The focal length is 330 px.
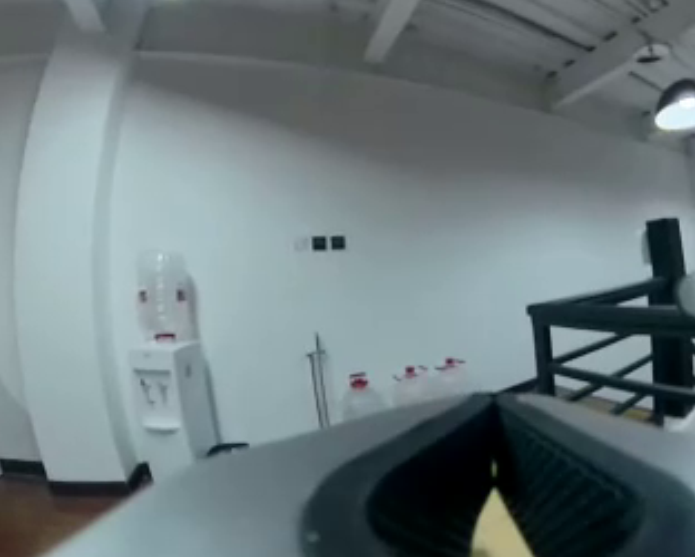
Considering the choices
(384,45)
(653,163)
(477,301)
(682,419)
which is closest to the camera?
(682,419)

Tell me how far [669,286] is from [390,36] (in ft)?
7.363

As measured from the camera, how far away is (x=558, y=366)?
96.7cm

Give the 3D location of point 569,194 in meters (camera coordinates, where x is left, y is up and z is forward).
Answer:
(-1.989, 0.773, 2.542)

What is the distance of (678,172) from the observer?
303.2cm

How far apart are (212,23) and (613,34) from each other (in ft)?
9.661

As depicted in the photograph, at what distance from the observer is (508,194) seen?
94.42 inches

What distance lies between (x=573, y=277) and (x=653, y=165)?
2343mm

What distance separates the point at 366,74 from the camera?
2129mm

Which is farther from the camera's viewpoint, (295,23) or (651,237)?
(295,23)

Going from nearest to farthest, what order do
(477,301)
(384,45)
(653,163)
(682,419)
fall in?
(682,419) → (384,45) → (477,301) → (653,163)

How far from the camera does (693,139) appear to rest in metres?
3.076

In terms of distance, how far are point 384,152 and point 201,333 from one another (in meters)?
1.581

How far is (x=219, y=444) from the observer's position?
6.610ft

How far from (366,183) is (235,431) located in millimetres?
1713

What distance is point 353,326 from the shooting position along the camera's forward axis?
2.178 metres

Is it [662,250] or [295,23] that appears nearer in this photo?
[662,250]

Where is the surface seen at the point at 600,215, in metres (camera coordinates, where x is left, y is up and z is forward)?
(-2.464, 0.620, 2.633)

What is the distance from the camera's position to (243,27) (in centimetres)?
195.7

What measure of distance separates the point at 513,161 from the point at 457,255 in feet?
3.224

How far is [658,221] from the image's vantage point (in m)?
1.234

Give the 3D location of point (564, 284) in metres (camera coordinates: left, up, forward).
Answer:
(-1.858, -0.085, 2.502)

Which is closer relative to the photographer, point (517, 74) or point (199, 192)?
point (199, 192)
